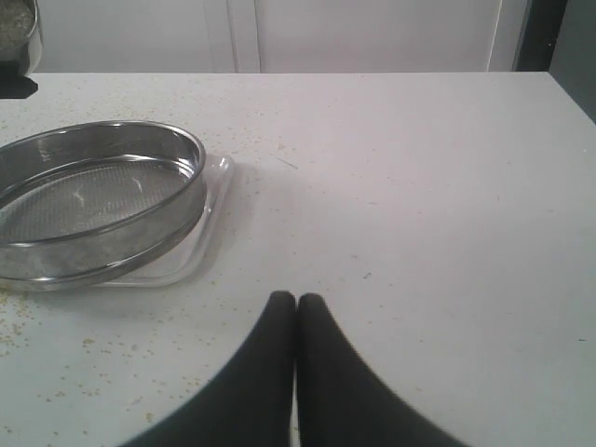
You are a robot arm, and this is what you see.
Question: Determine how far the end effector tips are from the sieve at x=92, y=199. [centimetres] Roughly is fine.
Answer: Close to 38 cm.

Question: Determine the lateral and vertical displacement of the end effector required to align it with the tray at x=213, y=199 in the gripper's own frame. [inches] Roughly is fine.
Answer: Move the gripper 3 in left and 3 in down.

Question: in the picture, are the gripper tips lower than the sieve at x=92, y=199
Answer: Yes.

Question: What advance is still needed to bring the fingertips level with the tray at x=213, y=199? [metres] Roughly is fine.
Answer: The tray at x=213, y=199: 0.31 m.

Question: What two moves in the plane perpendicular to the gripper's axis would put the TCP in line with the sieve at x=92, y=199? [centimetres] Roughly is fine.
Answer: Go 19 cm left and 8 cm down.

